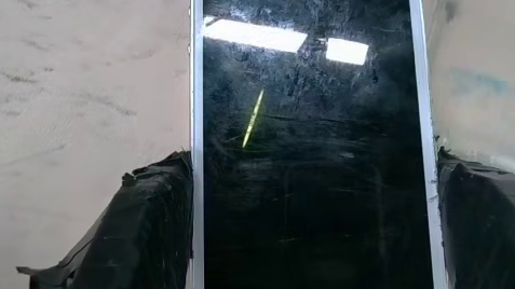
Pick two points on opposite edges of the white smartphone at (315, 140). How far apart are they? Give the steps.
Physical size ≈ 5.4 cm
Opposite edges: (192, 142), (431, 140)
Size in pixels = √((431 - 192)² + (142 - 140)²) = 239 px
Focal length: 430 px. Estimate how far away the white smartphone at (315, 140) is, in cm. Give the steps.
Distance = focal length · physical size / size in pixels = 430 · 5.4 / 239 = 9.7 cm
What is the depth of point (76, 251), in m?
0.065
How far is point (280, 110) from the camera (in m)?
0.099
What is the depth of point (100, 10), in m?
0.116
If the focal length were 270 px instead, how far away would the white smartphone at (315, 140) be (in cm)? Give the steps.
Distance = focal length · physical size / size in pixels = 270 · 5.4 / 239 = 6.1 cm
